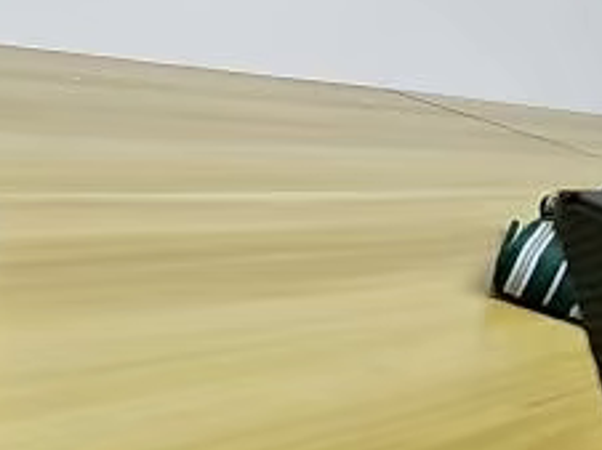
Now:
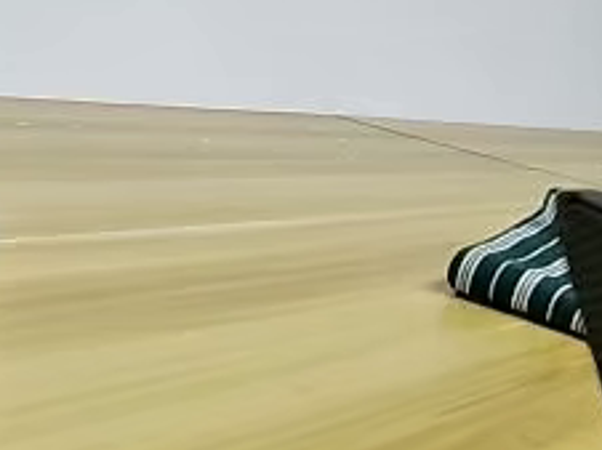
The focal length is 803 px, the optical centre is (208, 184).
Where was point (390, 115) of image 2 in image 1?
[442, 94]
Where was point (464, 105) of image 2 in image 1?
[519, 88]
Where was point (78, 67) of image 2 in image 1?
[131, 25]
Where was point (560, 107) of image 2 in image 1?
out of view
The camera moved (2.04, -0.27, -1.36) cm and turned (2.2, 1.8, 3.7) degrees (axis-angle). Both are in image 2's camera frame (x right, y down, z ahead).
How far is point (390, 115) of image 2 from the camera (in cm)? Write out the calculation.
Same point in image 1: (442, 94)
Lens distortion: small
Corrected for the turn = (442, 94) rotated by (-2.2, -1.8, -3.7) degrees = (409, 112)
Disparity in x = 409 - 390 = 19 px
Pixels from centre = 409 - 208 = 201 px
Depth = (focal length × move right - pixels from centre × move ahead) / disparity = (803 × 2.04 - 201 × (-1.36)) / 19 = (1638.12 - (-273.36)) / 19 = 1911.48 / 19 = 100.6 cm
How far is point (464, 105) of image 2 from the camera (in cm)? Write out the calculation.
Same point in image 1: (519, 88)
Lens distortion: small
Corrected for the turn = (519, 88) rotated by (-2.2, -1.8, -3.7) degrees = (483, 101)
Disparity in x = 483 - 464 = 19 px
Pixels from centre = 483 - 208 = 275 px
Depth = (focal length × move right - pixels from centre × move ahead) / disparity = (803 × 2.04 - 275 × (-1.36)) / 19 = (1638.12 - (-374)) / 19 = 2012.12 / 19 = 105.9 cm
